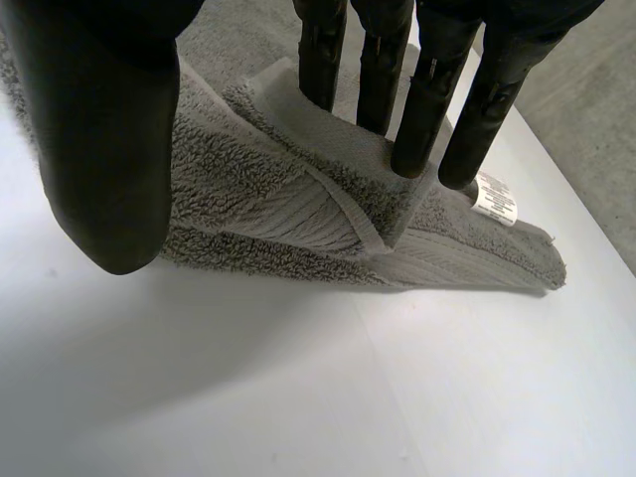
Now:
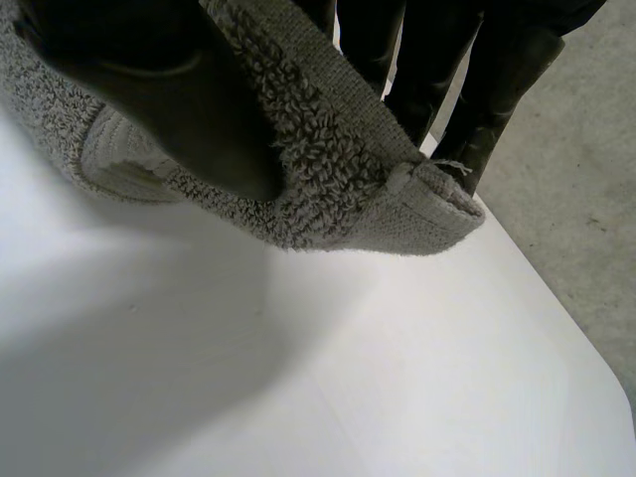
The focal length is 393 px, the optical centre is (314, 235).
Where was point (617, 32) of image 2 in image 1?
out of view
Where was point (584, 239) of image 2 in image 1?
out of view
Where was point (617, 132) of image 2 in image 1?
out of view
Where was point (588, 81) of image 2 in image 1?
out of view
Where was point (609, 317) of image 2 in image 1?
out of view
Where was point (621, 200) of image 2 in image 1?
out of view
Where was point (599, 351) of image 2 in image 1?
out of view
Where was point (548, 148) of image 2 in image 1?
out of view
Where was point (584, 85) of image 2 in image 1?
out of view
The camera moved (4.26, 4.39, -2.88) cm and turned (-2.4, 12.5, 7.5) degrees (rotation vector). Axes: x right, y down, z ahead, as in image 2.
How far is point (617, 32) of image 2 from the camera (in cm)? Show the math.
In image 1: out of view, so can't triangulate
Depth ≈ 51.6 cm
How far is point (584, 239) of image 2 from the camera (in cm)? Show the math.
In image 1: out of view, so can't triangulate
Depth ≈ 57.8 cm
